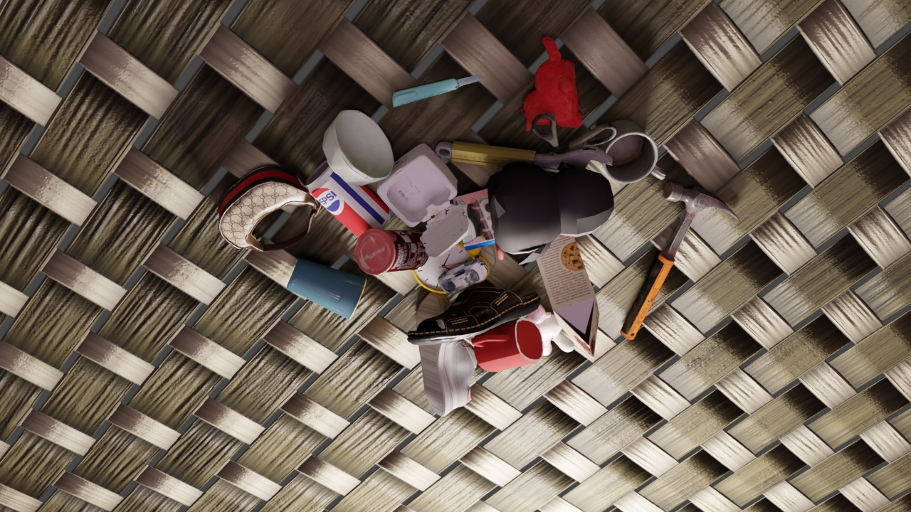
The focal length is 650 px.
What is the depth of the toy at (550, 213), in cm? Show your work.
Endpoints: (488, 206), (614, 206)
Real span ≈ 18.6 cm
Span in the image = 614 - 488 = 126 px
Distance from the camera = focal length * real span / span in the image = 650 * 18.6 / 126 = 96.0 cm
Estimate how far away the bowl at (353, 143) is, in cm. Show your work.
Endpoints: (357, 110), (357, 185)
Real span ≈ 11.4 cm
Span in the image = 185 - 110 = 75 px
Distance from the camera = focal length * real span / span in the image = 650 * 11.4 / 75 = 98.8 cm
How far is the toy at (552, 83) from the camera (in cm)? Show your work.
Endpoints: (552, 38), (557, 125)
Real span ≈ 12.8 cm
Span in the image = sqrt((557 - 552)^2 + (125 - 38)^2) = 87 px
Distance from the camera = focal length * real span / span in the image = 650 * 12.8 / 87 = 95.6 cm
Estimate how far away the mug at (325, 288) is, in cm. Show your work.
Endpoints: (293, 269), (359, 300)
Real span ≈ 12.6 cm
Span in the image = sqrt((359 - 293)^2 + (300 - 269)^2) = 73 px
Distance from the camera = focal length * real span / span in the image = 650 * 12.6 / 73 = 112.2 cm
